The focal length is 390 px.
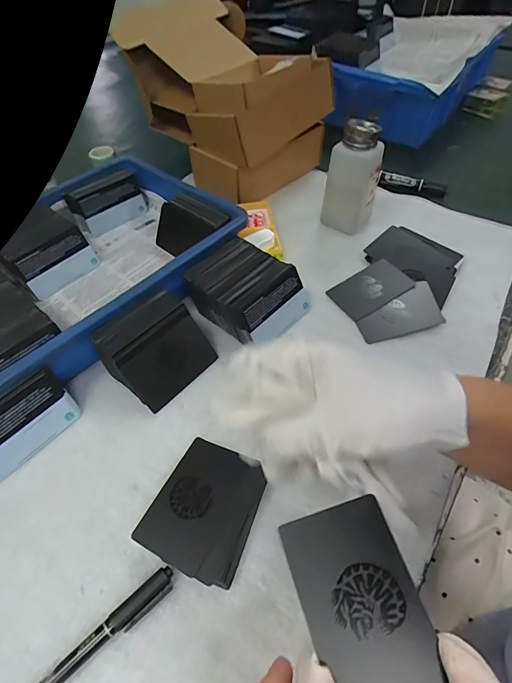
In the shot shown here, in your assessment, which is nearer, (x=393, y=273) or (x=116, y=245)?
(x=393, y=273)

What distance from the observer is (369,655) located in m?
0.177

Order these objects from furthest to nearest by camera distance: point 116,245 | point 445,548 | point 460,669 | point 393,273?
point 116,245 > point 393,273 > point 445,548 > point 460,669

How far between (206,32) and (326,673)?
71.9 cm

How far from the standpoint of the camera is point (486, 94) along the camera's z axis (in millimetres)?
730

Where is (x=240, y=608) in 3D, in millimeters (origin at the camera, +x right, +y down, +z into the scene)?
(-10, 179, 264)

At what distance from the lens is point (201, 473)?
0.980ft

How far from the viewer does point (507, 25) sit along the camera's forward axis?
2.120 ft

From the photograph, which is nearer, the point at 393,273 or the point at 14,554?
the point at 14,554

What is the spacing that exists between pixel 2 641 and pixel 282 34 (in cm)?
89.4

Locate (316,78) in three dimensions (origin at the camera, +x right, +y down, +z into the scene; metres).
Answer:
(0.078, -0.342, 0.504)

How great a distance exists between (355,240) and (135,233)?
28.9 cm

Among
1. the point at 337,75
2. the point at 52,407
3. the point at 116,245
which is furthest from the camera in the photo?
the point at 337,75

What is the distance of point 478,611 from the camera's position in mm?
367

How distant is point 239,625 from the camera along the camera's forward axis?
0.849 feet

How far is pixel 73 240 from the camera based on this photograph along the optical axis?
44.7cm

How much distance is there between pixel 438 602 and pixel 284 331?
0.295 meters

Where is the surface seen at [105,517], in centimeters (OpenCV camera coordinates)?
(-11.6, 13.6, 30.0)

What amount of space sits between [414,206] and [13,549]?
0.569 meters

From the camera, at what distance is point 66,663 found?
239mm

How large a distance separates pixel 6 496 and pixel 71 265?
262 mm

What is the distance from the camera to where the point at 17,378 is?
0.316 metres
